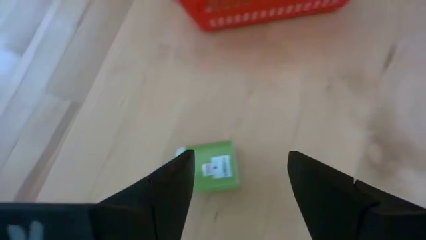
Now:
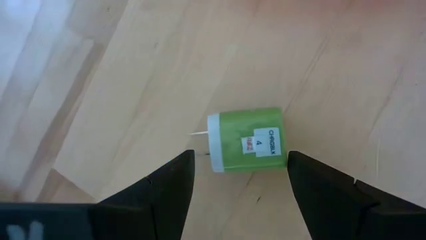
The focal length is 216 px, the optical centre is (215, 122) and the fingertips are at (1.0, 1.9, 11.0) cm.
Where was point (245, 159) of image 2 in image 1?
[205, 181]
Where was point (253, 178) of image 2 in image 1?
[210, 198]
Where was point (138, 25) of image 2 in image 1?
[109, 85]
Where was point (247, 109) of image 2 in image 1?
[203, 143]
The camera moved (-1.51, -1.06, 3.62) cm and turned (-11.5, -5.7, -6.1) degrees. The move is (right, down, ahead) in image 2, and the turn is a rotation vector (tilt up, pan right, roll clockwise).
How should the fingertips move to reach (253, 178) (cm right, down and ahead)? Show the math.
Match in image 1: (210, 198)
Lens distortion: small
Corrected for the turn = (210, 198) rotated by (11.5, 5.7, 6.1) degrees = (226, 152)
Parallax in x = 226 - 253 = -27 px
Pixels from centre = 226 - 215 = 11 px
Depth = (focal length * move right - pixels from centre * move ahead) / parallax = (216 * (-1.51) - 11 * 3.62) / (-27) = (-326.16 - 39.82) / (-27) = -365.98 / (-27) = 13.6 cm
Right of the camera = (x - centre x) * depth / focal length = (253 - 215) * 13.6 / 216 = 2.4 cm
Down from the camera = (y - centre y) * depth / focal length = (178 - 122) * 13.6 / 216 = 3.5 cm
From the fingertips = (right, down, depth) - fingertips = (2.4, 3.5, 13.6) - (1.0, 1.9, 11.0) = (1.4, 1.6, 2.6) cm
Would the fingertips close on that exact spot? no
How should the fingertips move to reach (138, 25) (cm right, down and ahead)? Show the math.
Match in image 1: (109, 85)
Lens distortion: small
Corrected for the turn = (109, 85) rotated by (11.5, 5.7, 6.1) degrees = (136, 30)
Parallax in y = 30 - 25 = 5 px, too small to triangulate
Depth by eye ≈ 15.6 cm
Right of the camera = (x - centre x) * depth / focal length = (138 - 215) * 15.6 / 216 = -5.6 cm
Down from the camera = (y - centre y) * depth / focal length = (25 - 122) * 15.6 / 216 = -7.0 cm
From the fingertips = (right, down, depth) - fingertips = (-5.6, -7.0, 15.6) - (1.0, 1.9, 11.0) = (-6.6, -8.9, 4.6) cm
Would the fingertips close on that exact spot? no
